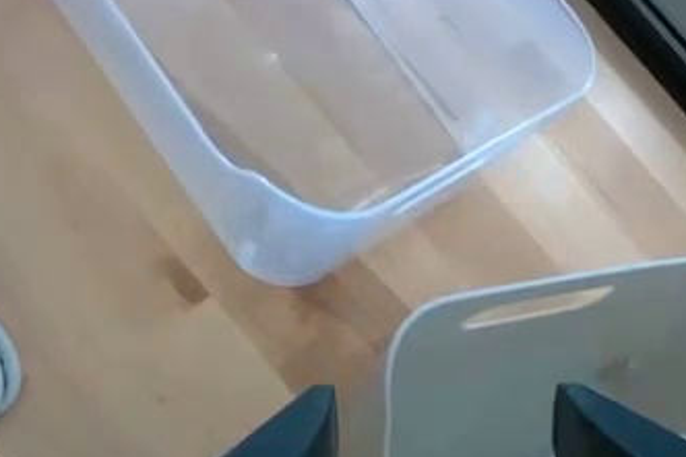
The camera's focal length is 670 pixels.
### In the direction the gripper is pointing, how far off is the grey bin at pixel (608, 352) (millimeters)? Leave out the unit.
143

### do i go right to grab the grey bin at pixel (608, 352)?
Yes

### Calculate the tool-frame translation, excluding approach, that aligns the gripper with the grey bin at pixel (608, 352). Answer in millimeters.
right by 71; down by 54

